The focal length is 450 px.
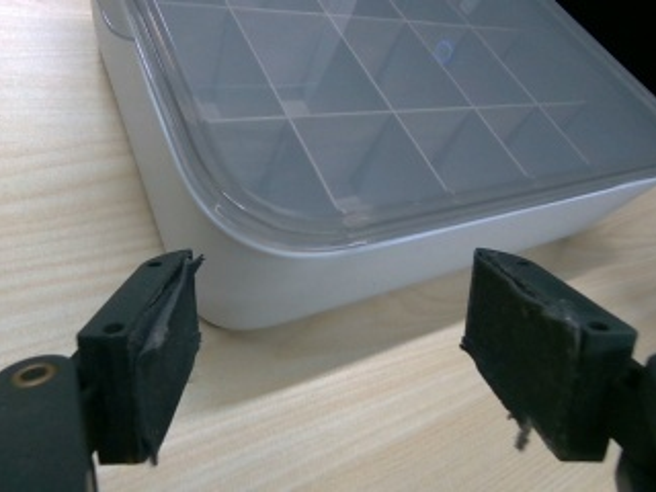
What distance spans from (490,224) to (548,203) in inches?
1.39

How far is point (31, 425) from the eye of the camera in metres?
0.052

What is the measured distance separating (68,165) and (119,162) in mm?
23

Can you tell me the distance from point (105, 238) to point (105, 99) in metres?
0.090

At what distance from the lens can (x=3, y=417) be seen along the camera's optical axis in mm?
53

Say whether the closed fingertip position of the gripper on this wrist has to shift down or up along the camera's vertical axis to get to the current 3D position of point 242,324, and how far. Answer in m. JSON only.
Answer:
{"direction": "down", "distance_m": 0.027}

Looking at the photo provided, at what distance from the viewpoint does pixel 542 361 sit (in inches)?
3.01

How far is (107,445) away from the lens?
0.216 feet

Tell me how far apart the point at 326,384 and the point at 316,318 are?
0.105 feet

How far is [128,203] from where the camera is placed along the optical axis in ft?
0.674

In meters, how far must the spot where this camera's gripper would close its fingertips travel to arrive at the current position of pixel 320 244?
0.025

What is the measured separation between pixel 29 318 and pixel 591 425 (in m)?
0.180

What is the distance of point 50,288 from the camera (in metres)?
0.171

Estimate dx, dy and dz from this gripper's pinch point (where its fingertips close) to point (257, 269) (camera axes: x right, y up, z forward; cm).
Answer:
(-2.6, -0.1, 3.1)

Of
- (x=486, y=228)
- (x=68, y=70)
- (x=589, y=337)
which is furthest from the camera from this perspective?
(x=68, y=70)

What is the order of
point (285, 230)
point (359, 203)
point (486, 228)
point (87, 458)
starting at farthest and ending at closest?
point (486, 228) → point (359, 203) → point (285, 230) → point (87, 458)

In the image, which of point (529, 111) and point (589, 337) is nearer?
point (589, 337)

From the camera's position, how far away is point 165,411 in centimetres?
7.4

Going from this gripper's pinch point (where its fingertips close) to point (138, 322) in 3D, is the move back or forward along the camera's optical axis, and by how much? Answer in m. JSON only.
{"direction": "back", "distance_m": 0.046}

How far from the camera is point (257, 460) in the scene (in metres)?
0.173

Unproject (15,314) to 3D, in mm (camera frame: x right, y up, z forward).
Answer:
(-120, -26, 160)

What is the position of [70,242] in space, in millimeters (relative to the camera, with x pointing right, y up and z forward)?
(-111, 1, 184)

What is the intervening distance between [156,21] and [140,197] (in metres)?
0.083

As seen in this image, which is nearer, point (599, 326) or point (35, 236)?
point (599, 326)

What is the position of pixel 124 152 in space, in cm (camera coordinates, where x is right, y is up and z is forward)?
(-10.5, 4.8, 22.0)

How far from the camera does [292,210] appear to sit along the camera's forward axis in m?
0.142

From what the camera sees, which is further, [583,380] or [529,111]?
[529,111]
